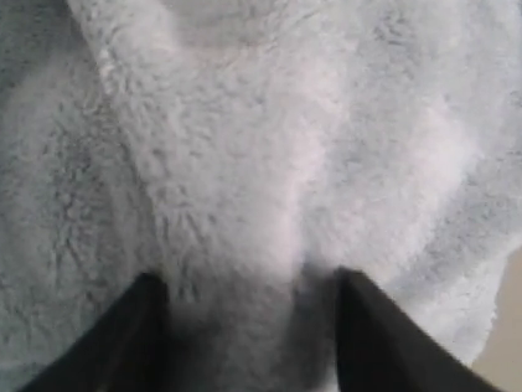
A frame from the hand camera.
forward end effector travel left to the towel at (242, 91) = 1 cm
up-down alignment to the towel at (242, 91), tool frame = up by 4 cm
